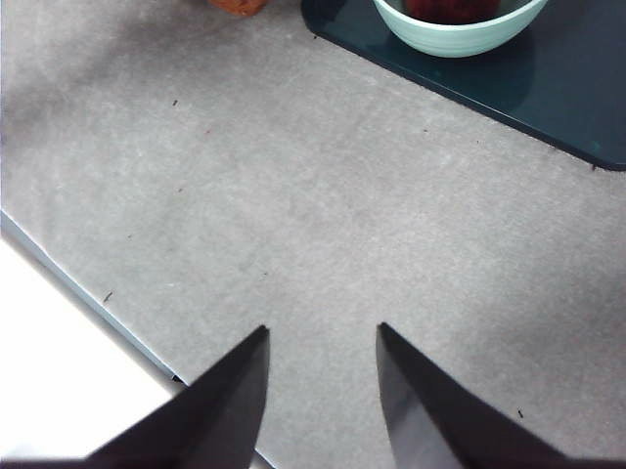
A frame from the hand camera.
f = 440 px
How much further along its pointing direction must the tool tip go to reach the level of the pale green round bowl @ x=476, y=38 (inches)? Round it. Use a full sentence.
The approach-axis offset between the TCP and the pale green round bowl @ x=476, y=38 is 7 inches.
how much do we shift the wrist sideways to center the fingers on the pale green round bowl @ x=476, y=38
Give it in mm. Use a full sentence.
Measured sideways from the fingers, the position of the pale green round bowl @ x=476, y=38 is 88 millimeters right.
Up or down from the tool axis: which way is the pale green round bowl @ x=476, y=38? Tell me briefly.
Go up.
